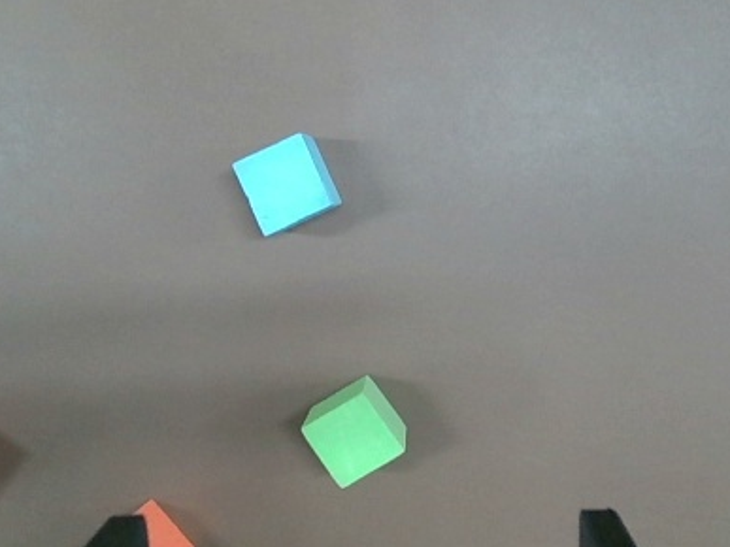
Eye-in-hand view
Query: Should someone push the light blue cube at (283,183) leftward, as the camera sees it, to bring it within the gripper's reach?
Result: no
Query: If fog creeps into the image from the bottom edge, which of the green cube at (357,430) or the light blue cube at (283,183) is swallowed first?
Result: the green cube
